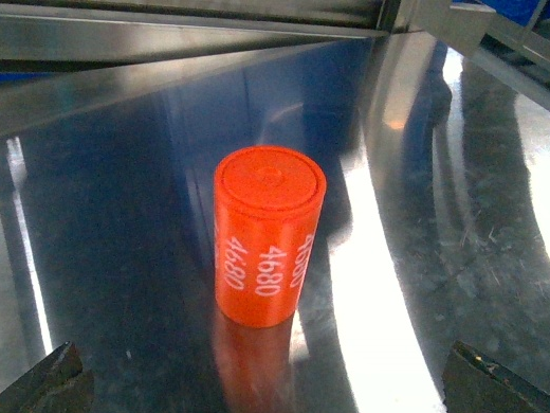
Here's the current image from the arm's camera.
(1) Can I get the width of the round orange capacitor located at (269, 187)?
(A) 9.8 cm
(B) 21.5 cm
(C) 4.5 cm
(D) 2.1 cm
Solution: C
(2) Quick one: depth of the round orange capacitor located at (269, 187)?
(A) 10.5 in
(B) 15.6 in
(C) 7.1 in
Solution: C
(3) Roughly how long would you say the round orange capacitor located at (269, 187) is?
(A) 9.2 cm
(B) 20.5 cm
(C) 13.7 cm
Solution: A
